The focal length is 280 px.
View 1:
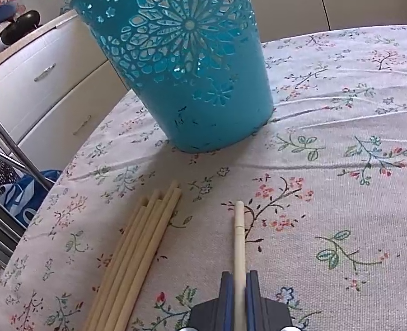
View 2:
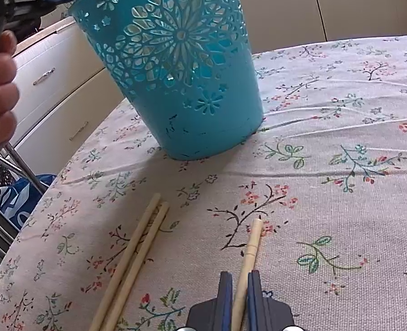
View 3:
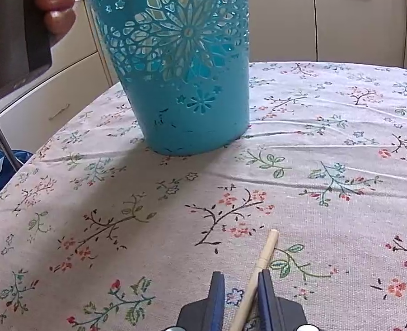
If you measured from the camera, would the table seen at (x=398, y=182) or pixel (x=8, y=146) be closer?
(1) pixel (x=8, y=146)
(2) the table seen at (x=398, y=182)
2
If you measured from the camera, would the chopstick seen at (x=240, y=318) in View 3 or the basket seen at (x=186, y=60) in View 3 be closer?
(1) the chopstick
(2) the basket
1
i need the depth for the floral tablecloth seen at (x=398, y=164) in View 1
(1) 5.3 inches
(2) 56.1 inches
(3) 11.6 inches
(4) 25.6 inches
1
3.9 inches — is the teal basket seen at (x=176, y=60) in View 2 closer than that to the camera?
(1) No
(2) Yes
1
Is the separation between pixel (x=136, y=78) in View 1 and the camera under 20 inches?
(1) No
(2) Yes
2
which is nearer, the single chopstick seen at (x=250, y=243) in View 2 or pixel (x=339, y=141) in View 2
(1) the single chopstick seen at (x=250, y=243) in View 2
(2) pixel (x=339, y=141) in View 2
1
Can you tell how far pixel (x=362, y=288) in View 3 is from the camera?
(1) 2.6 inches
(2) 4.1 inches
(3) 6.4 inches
2
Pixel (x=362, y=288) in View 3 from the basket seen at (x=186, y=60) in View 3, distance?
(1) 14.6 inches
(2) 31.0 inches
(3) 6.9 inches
3
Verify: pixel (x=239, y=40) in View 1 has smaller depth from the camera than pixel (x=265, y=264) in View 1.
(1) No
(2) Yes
1
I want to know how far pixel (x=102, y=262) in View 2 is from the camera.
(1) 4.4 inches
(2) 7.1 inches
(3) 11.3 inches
2
